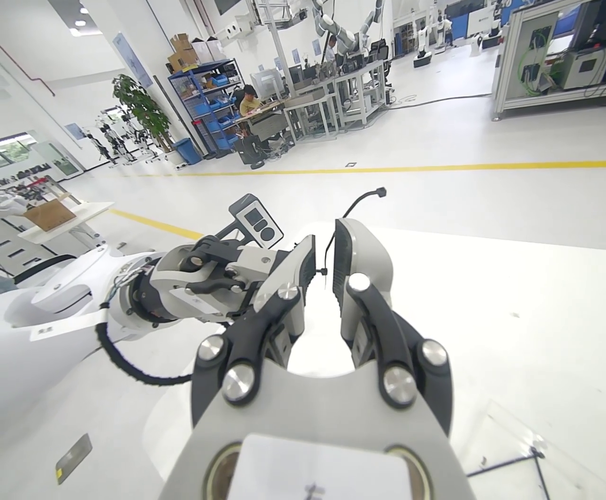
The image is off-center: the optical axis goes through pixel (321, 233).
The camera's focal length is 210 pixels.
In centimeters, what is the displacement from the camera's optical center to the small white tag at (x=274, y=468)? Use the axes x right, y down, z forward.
(-1.0, 4.8, 4.4)

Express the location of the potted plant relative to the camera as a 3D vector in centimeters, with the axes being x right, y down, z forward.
(-376.5, -276.1, 414.9)

